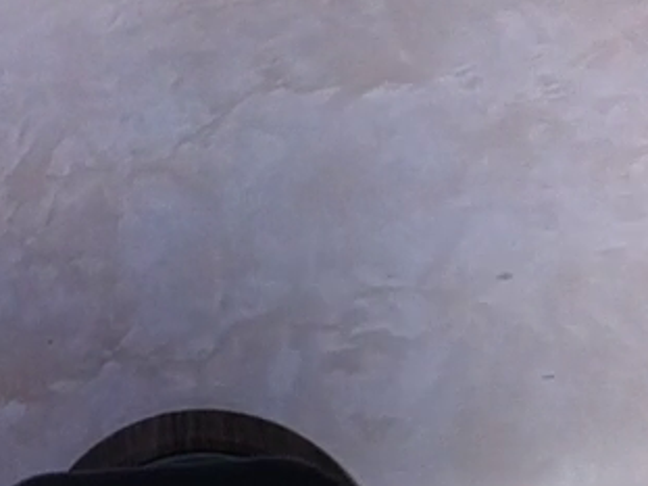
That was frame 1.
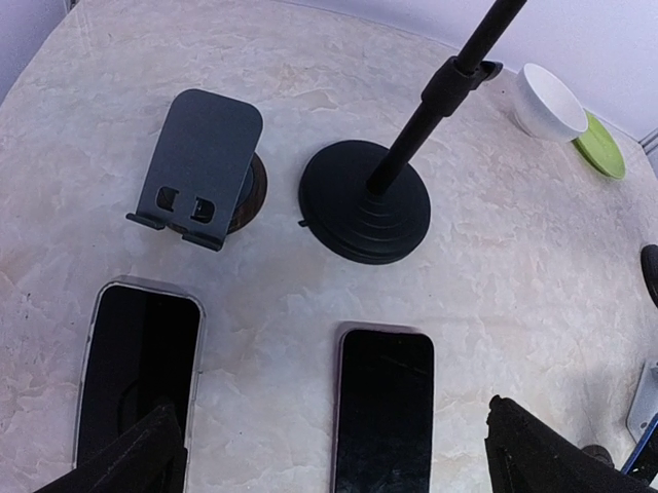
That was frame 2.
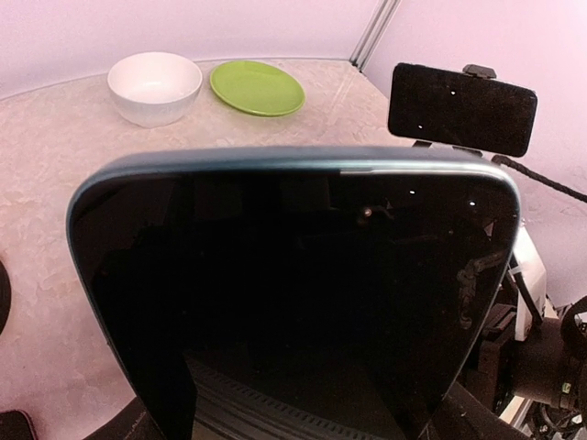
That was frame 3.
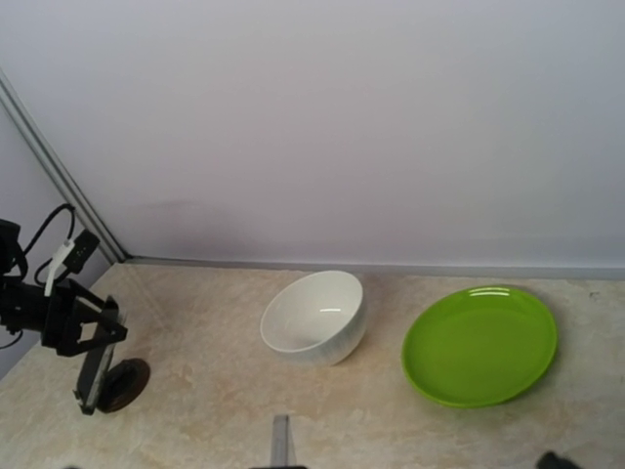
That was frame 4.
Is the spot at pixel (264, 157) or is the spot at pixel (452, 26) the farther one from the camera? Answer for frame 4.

spot at pixel (264, 157)

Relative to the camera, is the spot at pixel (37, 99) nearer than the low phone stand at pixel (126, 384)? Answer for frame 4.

no

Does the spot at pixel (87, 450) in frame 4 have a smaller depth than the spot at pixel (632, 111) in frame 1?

no

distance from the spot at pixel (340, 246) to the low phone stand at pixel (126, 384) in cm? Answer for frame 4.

35.1

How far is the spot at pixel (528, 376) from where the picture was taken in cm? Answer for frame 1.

19.9

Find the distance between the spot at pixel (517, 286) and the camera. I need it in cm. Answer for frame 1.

20.9

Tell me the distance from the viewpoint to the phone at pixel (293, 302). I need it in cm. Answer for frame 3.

5.1

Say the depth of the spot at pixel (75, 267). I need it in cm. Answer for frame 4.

58.5

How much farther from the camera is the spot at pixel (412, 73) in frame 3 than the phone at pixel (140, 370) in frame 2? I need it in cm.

5.7

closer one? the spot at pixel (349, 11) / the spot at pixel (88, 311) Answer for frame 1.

spot at pixel (88, 311)

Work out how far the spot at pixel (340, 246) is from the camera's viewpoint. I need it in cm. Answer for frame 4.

69.5

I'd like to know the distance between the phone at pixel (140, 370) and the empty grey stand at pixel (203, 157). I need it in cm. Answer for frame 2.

14.2

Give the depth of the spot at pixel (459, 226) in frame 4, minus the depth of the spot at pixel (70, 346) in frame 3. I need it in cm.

35.6

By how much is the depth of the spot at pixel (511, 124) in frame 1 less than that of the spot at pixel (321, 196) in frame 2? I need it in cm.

4.3

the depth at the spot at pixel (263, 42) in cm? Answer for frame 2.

35.6

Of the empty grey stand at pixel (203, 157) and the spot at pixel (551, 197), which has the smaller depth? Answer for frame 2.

empty grey stand at pixel (203, 157)

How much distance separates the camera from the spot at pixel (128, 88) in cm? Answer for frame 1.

22.1

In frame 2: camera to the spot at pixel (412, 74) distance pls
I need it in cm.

40.2

